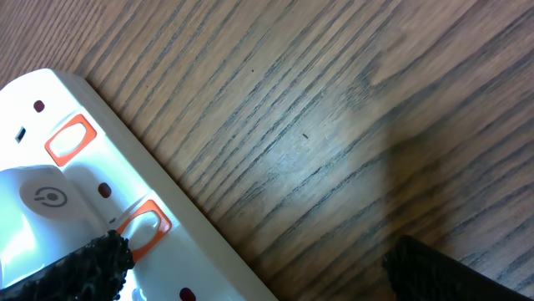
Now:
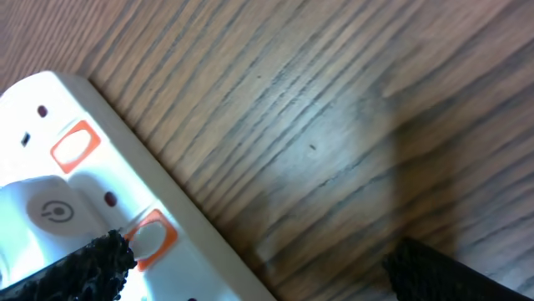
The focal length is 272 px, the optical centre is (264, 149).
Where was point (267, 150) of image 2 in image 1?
[261, 140]
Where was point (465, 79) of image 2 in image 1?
[447, 66]
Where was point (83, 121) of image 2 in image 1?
[80, 115]
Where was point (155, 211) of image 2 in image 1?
[149, 201]
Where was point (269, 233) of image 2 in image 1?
[264, 224]
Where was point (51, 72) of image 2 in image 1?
[49, 69]
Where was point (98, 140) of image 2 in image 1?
[94, 134]
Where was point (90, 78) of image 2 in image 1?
[87, 77]
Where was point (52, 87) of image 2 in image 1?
[49, 83]
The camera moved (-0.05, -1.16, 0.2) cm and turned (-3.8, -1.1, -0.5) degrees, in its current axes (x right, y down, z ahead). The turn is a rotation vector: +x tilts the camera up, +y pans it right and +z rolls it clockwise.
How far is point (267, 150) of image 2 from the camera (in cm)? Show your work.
In image 1: (261, 140)
Lens distortion: small
With the camera's turn undone = (261, 140) rotated by (3.8, 1.1, 0.5) degrees = (266, 122)
Shift in y = 122 - 150 = -28 px
Pixels from centre = 122 - 149 = -27 px
Depth = (focal length * move down - pixels from centre * move ahead) / shift = (272 * (-1.16) - (-27) * 0.2) / (-28) = (-315.52 - (-5.4)) / (-28) = -310.12 / (-28) = 11.1 cm
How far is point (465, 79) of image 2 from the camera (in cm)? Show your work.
In image 1: (447, 66)
Lens distortion: small
With the camera's turn undone = (447, 66) rotated by (3.8, 1.1, 0.5) degrees = (460, 46)
Shift in y = 46 - 79 = -33 px
Pixels from centre = 46 - 149 = -103 px
Depth = (focal length * move down - pixels from centre * move ahead) / shift = (272 * (-1.16) - (-103) * 0.2) / (-33) = (-315.52 - (-20.6)) / (-33) = -294.92 / (-33) = 8.9 cm
